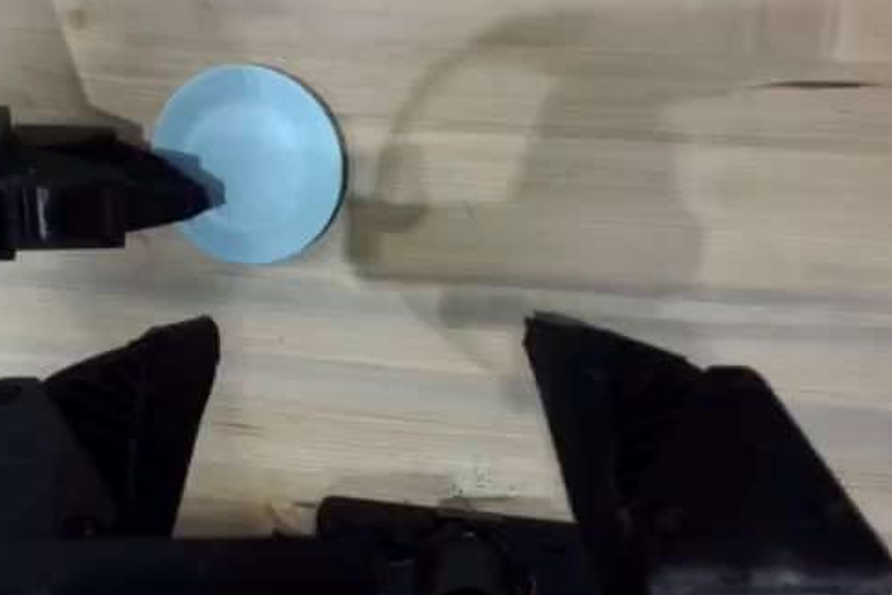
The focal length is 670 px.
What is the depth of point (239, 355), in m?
0.431
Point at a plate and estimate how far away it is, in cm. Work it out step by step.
Pixel: (246, 134)
Endpoints: (223, 67), (283, 257)
Apparent size = √((283 − 223)² + (257 − 67)²) = 199 px
Real size ≈ 11.3 cm
Depth = focal length × real size ÷ apparent size = 670 × 11.3 ÷ 199 = 38.0 cm
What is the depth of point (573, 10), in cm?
35.2
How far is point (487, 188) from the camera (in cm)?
38.3
